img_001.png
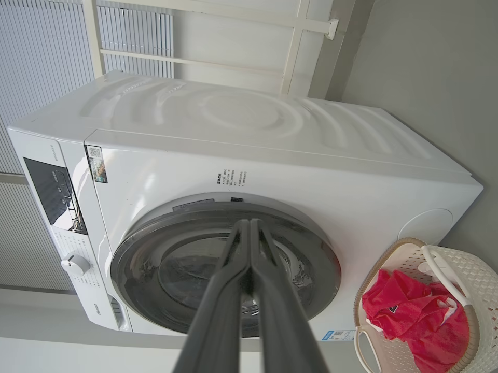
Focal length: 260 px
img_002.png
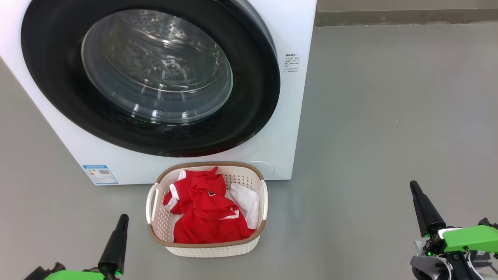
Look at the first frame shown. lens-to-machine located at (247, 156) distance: 418 millimetres
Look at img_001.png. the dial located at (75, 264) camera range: 495 millimetres
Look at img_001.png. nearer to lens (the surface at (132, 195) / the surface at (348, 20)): the surface at (132, 195)
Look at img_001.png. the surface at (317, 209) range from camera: 451 millimetres
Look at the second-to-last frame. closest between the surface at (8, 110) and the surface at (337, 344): the surface at (337, 344)
